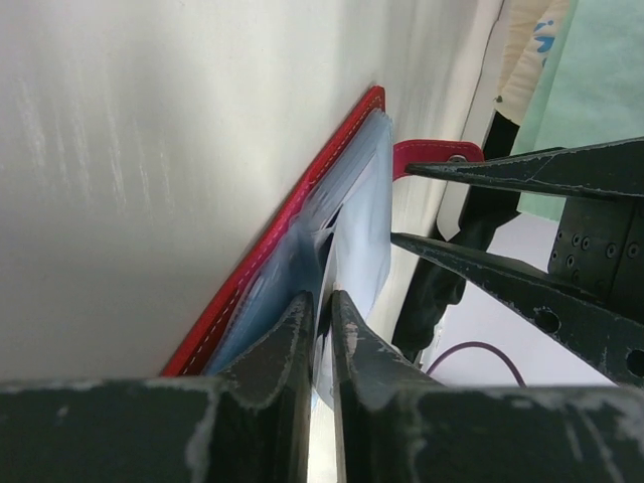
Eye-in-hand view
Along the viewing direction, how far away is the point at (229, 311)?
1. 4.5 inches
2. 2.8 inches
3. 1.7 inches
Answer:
1
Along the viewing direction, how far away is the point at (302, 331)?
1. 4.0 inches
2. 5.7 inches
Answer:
1
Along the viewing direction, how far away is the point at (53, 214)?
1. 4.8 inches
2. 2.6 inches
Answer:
2
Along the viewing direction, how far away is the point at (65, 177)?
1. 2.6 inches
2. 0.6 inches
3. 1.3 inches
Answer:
1
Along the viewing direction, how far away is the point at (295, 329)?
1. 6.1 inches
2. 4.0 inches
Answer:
2
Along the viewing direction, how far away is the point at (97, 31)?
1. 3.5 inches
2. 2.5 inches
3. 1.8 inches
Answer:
2
